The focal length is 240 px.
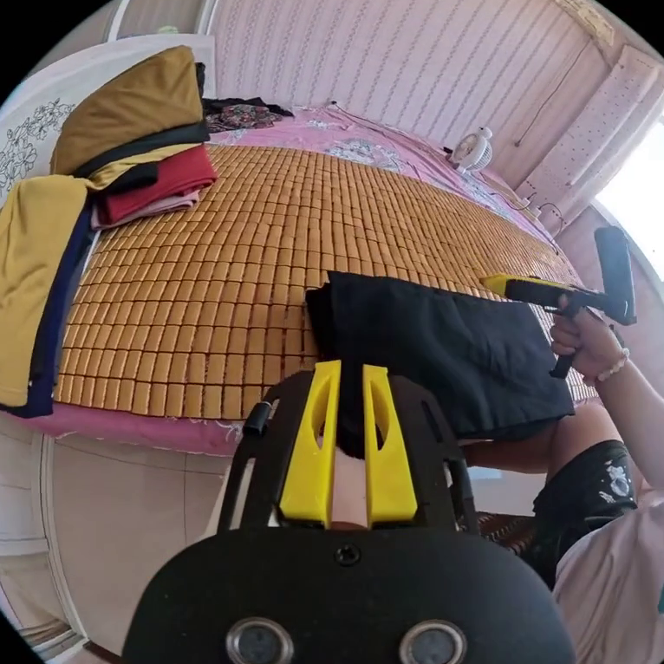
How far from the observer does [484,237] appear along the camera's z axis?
0.798 meters

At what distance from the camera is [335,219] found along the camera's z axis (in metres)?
0.593

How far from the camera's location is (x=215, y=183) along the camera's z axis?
0.600m

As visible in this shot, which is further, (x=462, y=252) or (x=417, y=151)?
(x=417, y=151)

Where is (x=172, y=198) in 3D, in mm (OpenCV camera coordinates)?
(-378, -322, 466)

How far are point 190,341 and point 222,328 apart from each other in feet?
0.182

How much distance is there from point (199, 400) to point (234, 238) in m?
0.337

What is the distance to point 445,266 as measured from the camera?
0.609 meters

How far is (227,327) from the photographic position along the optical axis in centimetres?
37.4

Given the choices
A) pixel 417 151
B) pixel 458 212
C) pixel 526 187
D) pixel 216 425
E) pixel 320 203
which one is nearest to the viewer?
pixel 216 425

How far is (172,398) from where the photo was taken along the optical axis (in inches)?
11.81

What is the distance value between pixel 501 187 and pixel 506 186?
232 mm

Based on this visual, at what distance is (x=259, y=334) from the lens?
37.8 centimetres

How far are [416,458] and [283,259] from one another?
460mm

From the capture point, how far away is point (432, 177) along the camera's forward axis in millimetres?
1022

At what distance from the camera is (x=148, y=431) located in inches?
11.80

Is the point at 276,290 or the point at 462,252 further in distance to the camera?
the point at 462,252

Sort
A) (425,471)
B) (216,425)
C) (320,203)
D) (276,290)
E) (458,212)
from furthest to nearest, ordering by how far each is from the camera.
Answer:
(458,212) → (320,203) → (276,290) → (216,425) → (425,471)

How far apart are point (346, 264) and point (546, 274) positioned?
1019 millimetres

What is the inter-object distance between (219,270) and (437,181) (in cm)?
110.2

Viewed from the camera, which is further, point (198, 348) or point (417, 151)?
point (417, 151)

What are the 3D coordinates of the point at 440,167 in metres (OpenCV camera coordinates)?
(0.603, -0.986, 1.175)

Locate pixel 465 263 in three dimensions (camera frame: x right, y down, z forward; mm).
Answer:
(389, -212, 648)
